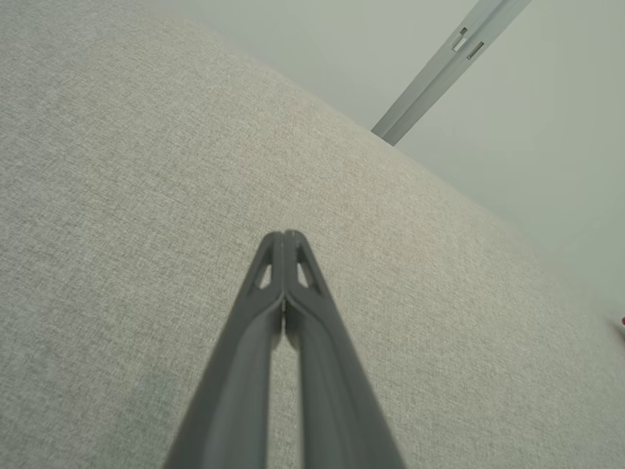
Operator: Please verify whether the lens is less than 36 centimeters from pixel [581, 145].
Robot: no
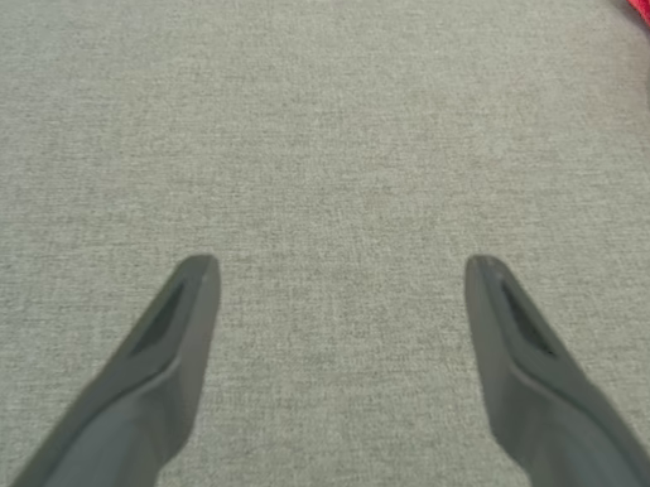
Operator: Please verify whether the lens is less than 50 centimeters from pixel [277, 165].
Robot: yes
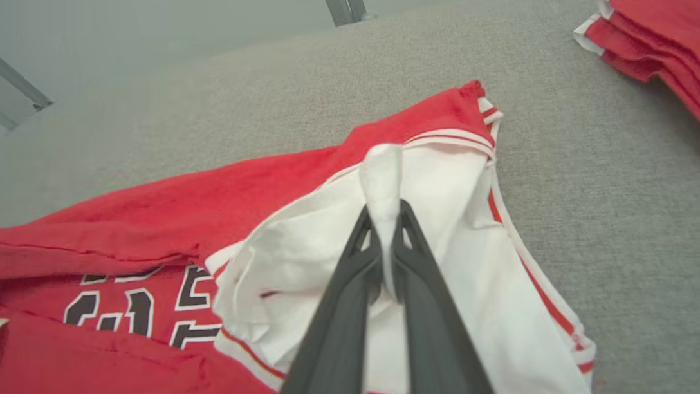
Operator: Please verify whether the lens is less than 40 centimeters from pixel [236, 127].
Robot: yes
